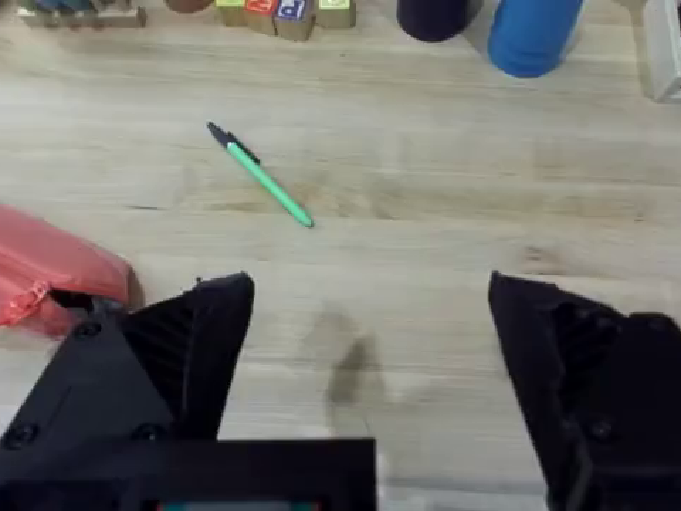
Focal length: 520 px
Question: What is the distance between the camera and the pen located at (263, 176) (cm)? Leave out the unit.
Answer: 48.6

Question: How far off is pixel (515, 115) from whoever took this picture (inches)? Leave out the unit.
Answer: 19.6

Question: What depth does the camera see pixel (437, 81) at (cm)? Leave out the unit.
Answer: 51.4

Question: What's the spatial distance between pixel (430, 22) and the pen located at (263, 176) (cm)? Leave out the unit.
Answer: 22.5

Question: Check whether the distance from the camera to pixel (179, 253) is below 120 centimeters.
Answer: Yes.

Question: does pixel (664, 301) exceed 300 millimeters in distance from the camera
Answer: Yes.

